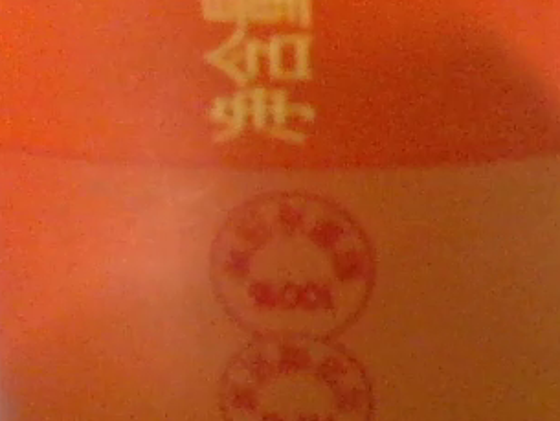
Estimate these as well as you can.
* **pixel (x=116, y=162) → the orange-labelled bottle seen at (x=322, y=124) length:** 1.4 cm
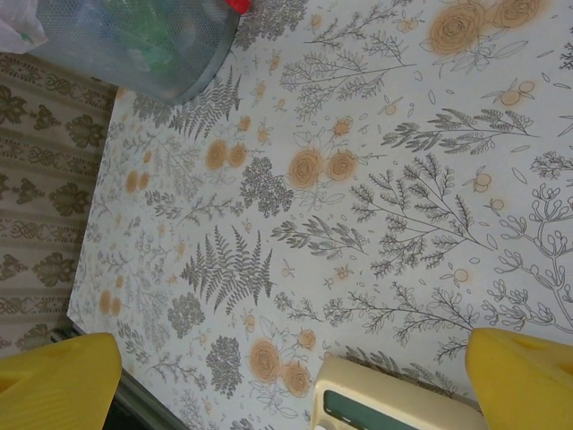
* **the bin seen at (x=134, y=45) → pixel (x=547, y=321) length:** 46.0 cm
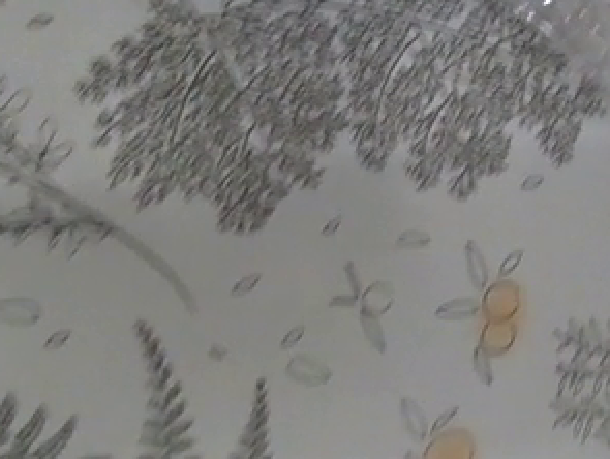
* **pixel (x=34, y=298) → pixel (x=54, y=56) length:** 4.5 cm
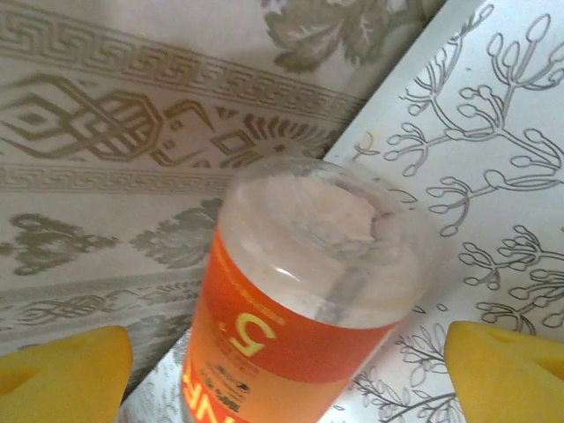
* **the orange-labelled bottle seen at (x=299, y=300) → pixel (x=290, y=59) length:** 8.7 cm
